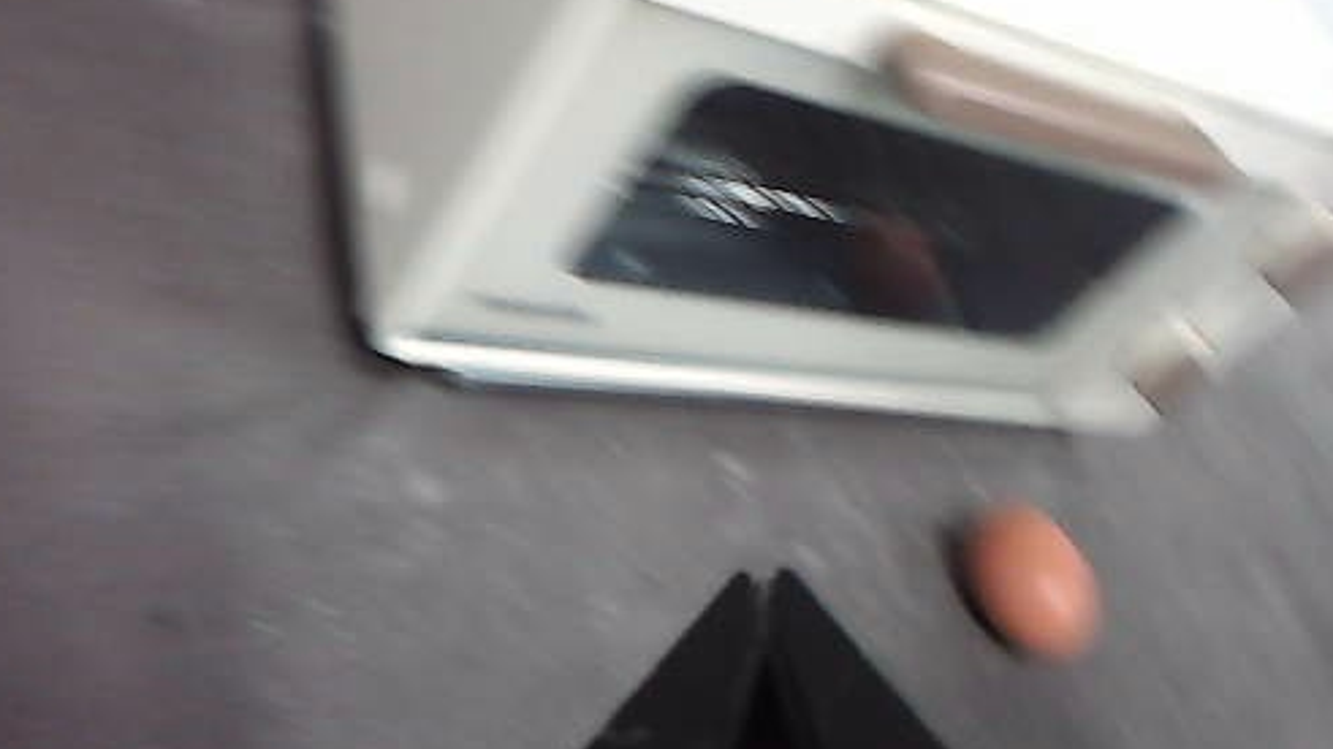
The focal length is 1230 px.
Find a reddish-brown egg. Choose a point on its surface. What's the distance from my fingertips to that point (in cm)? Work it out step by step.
Where the fingertips would meet: pixel (777, 604), depth ≈ 12.3 cm
Reddish-brown egg: pixel (1033, 579), depth ≈ 47.4 cm
Forward = object depth - fingertip depth = 47.4 - 12.3 = 35.1 cm
Right of the fingertips ≈ 10.1 cm
Down from the fingertips ≈ 7.5 cm
Straight-line distance = √(forward² + right² + down²) = √(35.1² + 10.1² + 7.5²) = 37.3 cm
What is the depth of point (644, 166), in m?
0.349
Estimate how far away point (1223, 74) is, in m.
0.395
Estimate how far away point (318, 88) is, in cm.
48.6
